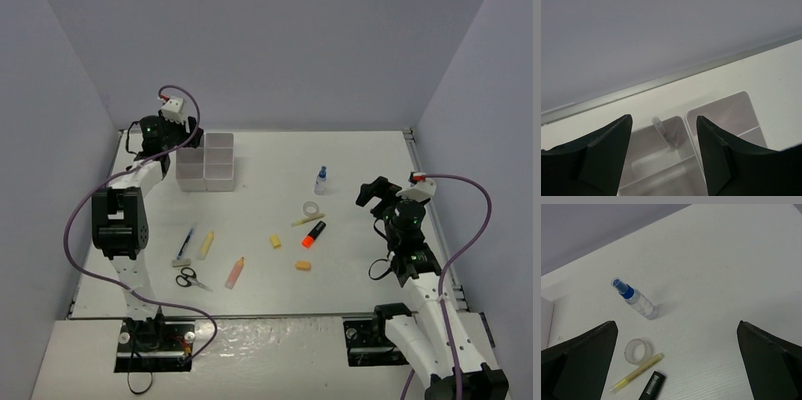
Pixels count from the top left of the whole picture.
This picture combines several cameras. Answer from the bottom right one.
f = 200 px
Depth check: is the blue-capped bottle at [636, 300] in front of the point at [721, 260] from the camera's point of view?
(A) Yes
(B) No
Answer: A
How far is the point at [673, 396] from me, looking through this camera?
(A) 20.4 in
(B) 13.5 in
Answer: B
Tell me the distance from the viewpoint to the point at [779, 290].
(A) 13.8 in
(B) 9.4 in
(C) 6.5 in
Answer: A
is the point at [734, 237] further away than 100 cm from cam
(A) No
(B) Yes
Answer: A
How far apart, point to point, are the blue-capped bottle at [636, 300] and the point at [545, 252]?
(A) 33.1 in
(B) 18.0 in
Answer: B
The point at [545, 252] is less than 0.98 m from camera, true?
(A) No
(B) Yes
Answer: B
